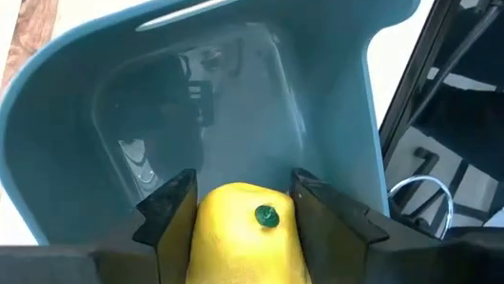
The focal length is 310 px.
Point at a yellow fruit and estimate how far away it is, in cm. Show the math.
Location: (246, 266)
Edge pixels: (192, 241), (299, 241)
Span in pixels = 299 - 192 = 107 px
Actual span ≈ 3.0 cm
Distance = focal length · actual span / span in pixels = 310 · 3.0 / 107 = 8.7 cm
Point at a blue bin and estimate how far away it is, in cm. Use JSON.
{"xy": [210, 81], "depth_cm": 17.0}
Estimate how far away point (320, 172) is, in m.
0.196
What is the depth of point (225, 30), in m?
0.165
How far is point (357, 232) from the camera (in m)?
0.063
